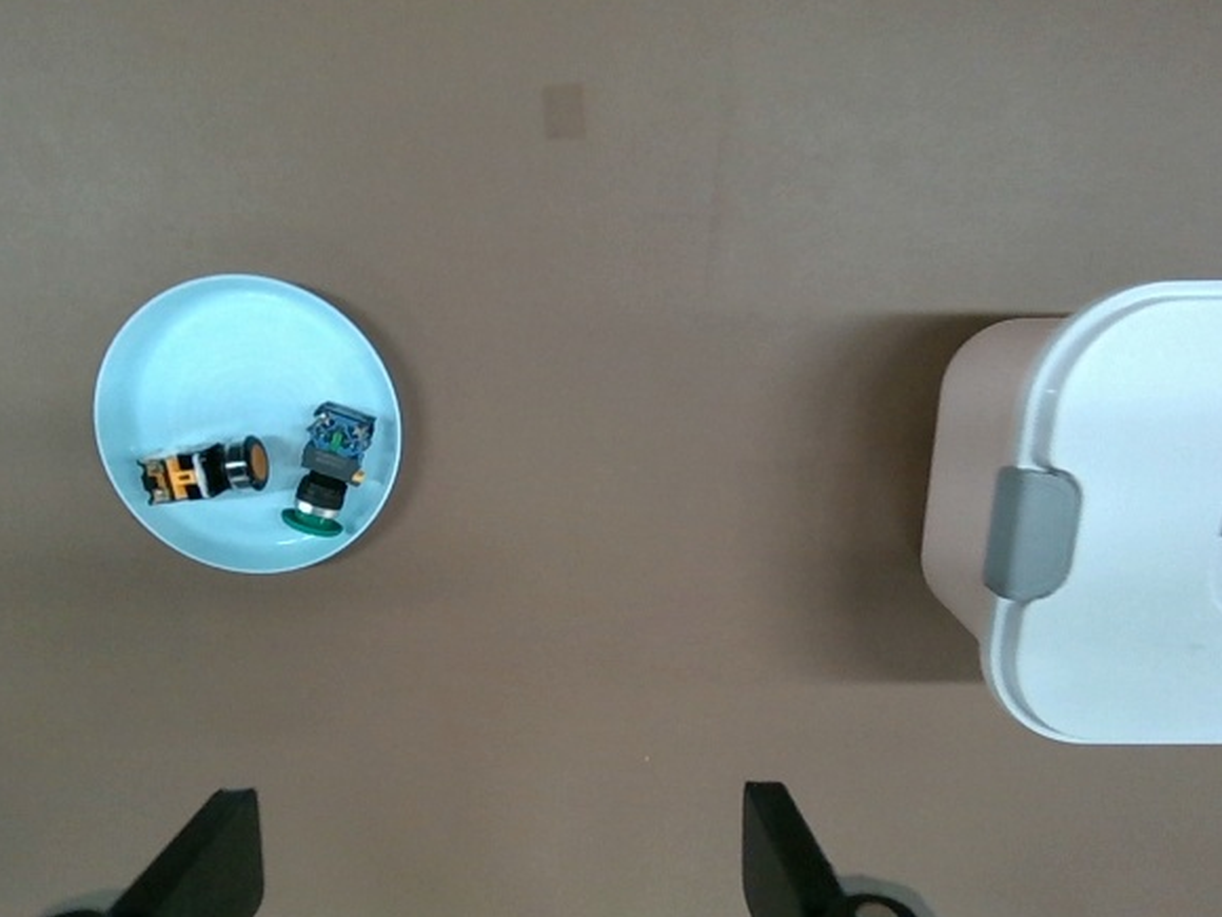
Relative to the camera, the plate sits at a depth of 19.8 inches.
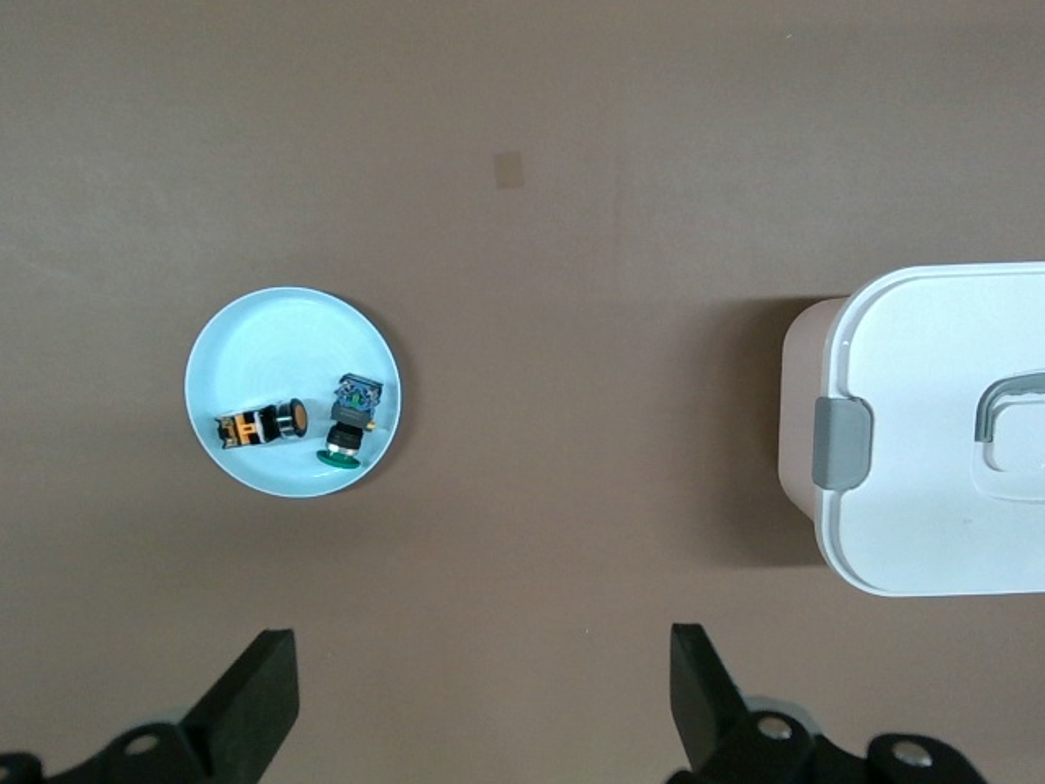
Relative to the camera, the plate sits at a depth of 21.9 inches.
